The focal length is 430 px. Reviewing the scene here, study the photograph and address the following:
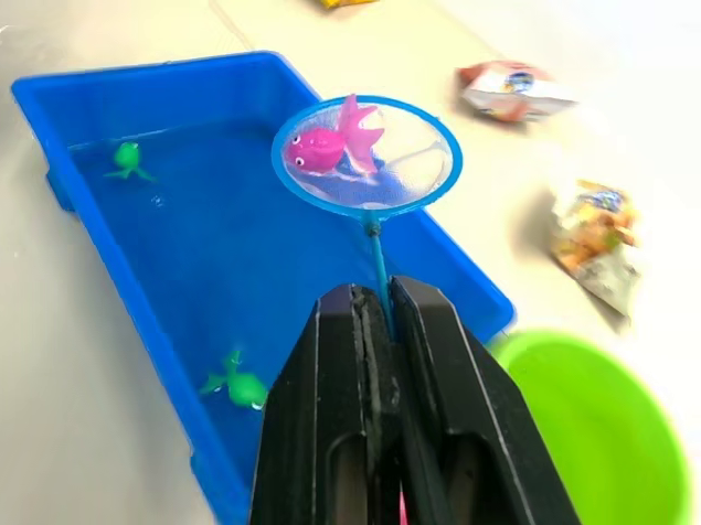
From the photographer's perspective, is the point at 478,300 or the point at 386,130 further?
the point at 478,300

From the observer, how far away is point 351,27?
595 mm

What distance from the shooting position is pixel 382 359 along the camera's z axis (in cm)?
6.6

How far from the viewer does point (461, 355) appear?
0.212 ft

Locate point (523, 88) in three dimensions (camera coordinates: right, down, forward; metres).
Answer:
(0.211, -0.212, 0.521)

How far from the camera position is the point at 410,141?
0.589 feet

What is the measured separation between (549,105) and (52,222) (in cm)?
54.2

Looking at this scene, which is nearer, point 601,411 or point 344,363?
point 344,363

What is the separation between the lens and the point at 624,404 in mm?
248

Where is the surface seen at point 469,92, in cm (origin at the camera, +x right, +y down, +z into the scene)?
(14.4, -20.7, 51.9)

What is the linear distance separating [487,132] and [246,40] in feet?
1.017

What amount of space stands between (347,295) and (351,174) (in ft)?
0.322

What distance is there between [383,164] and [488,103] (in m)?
0.413

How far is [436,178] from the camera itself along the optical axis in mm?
167

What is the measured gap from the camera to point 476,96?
0.519m

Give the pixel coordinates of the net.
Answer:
[368, 153]

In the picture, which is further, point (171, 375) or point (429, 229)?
point (429, 229)

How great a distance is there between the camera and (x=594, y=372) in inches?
9.88
